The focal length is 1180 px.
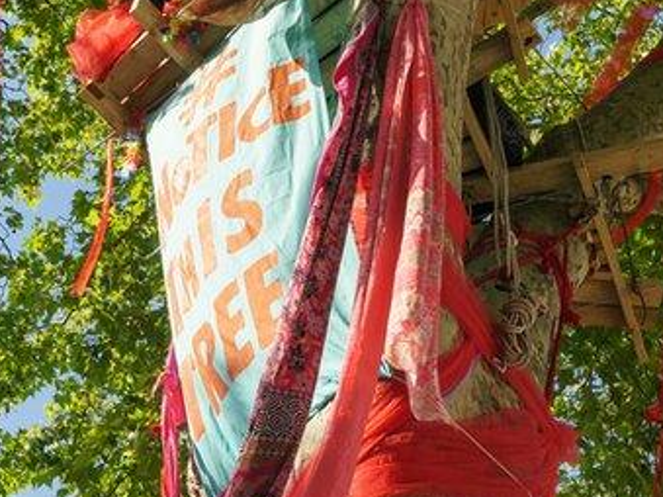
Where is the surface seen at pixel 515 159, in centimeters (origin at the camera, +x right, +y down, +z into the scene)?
(88, -43, 565)

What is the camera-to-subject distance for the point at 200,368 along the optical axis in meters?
4.07

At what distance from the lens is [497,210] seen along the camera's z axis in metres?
4.47

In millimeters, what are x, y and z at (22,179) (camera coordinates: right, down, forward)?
(-2609, -589, 9832)

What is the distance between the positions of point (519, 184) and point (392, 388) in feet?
6.84

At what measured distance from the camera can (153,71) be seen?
4952 mm

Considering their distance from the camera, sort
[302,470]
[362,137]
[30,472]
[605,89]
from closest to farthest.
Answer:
1. [302,470]
2. [362,137]
3. [605,89]
4. [30,472]

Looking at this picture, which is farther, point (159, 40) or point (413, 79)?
point (159, 40)

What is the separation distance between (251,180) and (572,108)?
650 cm

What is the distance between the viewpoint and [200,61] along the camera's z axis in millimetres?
4767

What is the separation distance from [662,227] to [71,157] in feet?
19.7

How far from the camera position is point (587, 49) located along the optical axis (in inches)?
424

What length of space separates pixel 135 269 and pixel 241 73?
5.07 m

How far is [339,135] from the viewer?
134 inches

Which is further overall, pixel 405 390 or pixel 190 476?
pixel 190 476

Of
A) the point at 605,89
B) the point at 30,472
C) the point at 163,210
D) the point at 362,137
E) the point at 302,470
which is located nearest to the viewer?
the point at 302,470

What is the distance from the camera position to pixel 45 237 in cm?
974

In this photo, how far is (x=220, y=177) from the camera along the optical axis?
4.15 metres

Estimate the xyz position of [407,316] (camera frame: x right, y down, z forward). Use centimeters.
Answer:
(19, 17, 295)

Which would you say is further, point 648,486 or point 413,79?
point 648,486

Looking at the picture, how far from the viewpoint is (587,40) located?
34.9 feet

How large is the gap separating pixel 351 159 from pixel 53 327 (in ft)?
20.4

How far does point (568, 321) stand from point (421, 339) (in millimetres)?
2801
